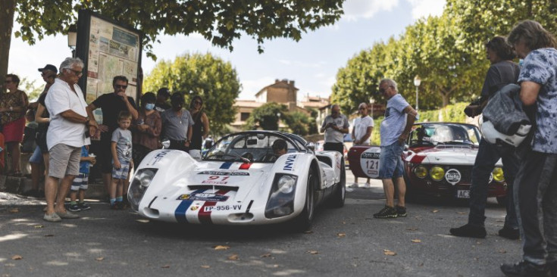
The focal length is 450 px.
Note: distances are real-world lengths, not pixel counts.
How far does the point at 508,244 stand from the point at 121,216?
4298mm

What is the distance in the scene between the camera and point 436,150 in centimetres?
702

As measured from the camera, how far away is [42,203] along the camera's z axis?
6.38 metres

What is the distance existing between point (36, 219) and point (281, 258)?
313 centimetres

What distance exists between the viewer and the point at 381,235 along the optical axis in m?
4.71

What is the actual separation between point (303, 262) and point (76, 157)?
3.21 m

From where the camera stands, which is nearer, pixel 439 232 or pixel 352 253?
pixel 352 253

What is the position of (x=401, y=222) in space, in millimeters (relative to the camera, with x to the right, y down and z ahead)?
(1496, 1021, 5535)

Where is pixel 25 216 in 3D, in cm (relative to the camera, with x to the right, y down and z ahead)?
(-298, 92, 535)

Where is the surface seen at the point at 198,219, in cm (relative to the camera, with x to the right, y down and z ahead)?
(-73, 75, 419)

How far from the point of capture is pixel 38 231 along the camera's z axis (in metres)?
4.57

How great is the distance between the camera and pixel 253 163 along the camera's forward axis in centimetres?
546

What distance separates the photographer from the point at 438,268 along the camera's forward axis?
350 centimetres

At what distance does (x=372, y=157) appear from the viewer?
7.30 m

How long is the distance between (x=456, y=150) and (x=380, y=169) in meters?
1.85

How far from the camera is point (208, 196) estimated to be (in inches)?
177

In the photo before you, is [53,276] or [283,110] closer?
[53,276]

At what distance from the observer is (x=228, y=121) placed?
4362cm

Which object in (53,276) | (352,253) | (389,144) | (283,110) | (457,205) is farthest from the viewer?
(283,110)

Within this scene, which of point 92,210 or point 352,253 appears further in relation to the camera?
point 92,210

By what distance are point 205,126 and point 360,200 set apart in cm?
304

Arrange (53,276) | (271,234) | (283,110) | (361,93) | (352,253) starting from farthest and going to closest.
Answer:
1. (283,110)
2. (361,93)
3. (271,234)
4. (352,253)
5. (53,276)

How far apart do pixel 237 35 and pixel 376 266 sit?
7354 mm
